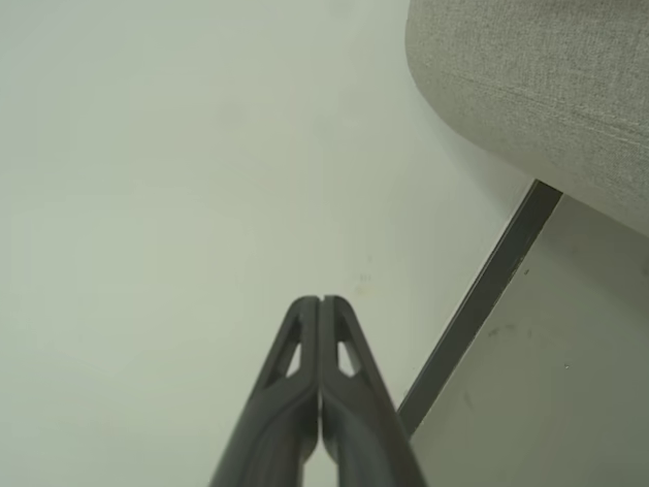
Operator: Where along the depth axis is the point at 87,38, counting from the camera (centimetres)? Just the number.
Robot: 50.0
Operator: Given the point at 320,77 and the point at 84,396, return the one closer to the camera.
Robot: point at 320,77
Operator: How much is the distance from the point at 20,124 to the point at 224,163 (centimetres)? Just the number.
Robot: 20.1
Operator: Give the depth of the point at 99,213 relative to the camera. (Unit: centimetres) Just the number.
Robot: 57.3
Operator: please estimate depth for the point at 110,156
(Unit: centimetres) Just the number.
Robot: 54.9
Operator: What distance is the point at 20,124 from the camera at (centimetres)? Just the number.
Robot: 52.1
